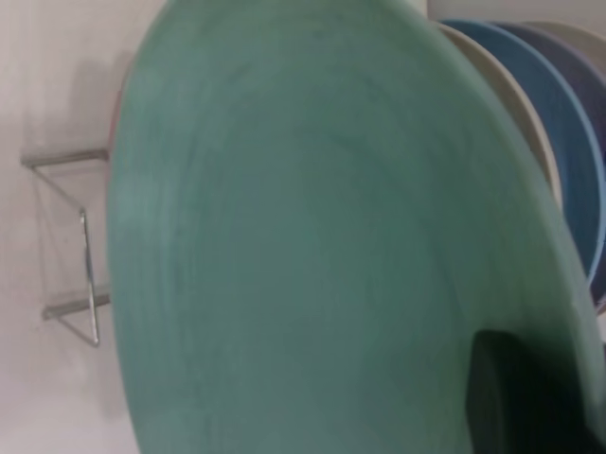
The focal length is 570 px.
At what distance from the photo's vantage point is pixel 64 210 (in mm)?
336

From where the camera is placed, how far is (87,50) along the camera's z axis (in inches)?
13.02

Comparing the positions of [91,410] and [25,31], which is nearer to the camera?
[25,31]

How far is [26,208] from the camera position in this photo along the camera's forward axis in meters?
0.325

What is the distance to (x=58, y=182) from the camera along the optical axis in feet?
1.088

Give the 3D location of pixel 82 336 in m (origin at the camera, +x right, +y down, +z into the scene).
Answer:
(-0.130, 0.063, 0.351)

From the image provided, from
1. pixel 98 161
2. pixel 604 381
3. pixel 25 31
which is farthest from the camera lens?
pixel 98 161

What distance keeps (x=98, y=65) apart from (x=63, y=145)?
50 mm

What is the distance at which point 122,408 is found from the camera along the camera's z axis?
0.372 meters

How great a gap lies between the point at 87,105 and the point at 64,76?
19 mm

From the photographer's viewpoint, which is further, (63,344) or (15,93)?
(63,344)

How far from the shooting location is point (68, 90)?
0.328 metres

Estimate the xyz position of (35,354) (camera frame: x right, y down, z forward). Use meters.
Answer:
(-0.152, 0.071, 0.338)

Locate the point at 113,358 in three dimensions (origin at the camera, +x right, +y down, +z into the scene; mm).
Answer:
(-116, 80, 364)

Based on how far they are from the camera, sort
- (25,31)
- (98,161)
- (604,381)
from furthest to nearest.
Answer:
(98,161)
(25,31)
(604,381)

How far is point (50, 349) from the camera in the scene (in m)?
0.342

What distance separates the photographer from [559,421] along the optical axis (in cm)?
9.0

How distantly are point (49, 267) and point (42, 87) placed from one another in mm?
101

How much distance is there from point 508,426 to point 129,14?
325 millimetres

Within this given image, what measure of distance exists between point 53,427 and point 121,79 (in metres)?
0.213

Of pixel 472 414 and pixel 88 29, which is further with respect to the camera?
pixel 88 29

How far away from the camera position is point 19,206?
322 mm

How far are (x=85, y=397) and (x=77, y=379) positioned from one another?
0.044 ft
